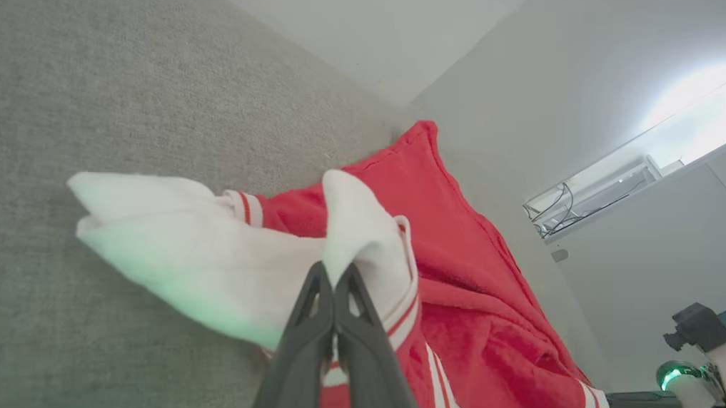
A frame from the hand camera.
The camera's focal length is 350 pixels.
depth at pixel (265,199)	17.2 centimeters
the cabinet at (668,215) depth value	110.0 centimeters
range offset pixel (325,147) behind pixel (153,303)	13.6 centimeters
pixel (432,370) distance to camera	17.0 centimeters
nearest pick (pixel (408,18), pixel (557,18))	pixel (408,18)
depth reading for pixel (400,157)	32.5 centimeters
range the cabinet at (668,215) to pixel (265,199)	136.0 centimeters
